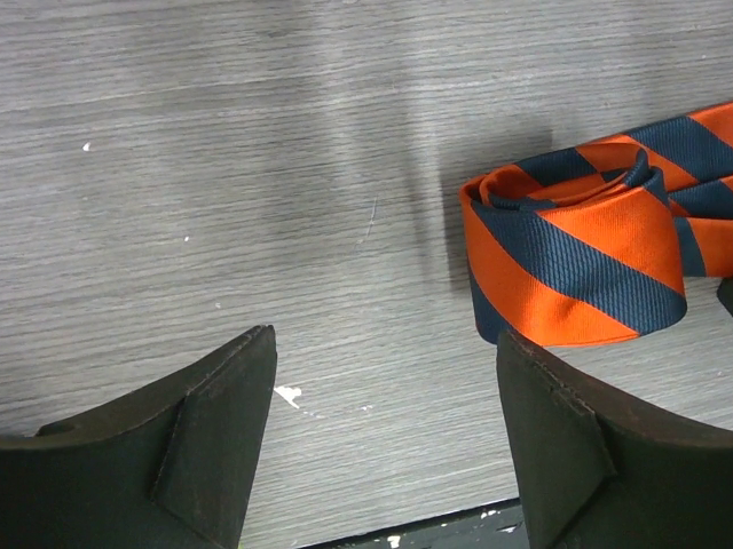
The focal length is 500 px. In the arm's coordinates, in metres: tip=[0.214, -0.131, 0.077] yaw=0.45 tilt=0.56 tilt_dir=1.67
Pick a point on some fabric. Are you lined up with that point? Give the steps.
Fabric: pixel (637, 240)
Where the gripper would land: (353, 268)
Gap right in the image ≈ 0.087 m
Gap up in the image ≈ 0.022 m
Image right, in the arm's axes = (cos(yaw), sin(yaw)) = (cos(0.45), sin(0.45)) = (0.900, 0.435)
Image up, in the arm's axes = (-sin(yaw), cos(yaw)) = (-0.435, 0.900)
Move = gap right × image right + gap up × image up = 0.087 × (0.900, 0.435) + 0.022 × (-0.435, 0.900) = (0.069, 0.058) m
Target = tip + move = (0.214, -0.131) + (0.069, 0.058) = (0.283, -0.073) m
Length of the move = √(0.069² + 0.058²) = 0.090 m
Lined up (within 0.02 m)? 0.090 ≥ 0.02, so no
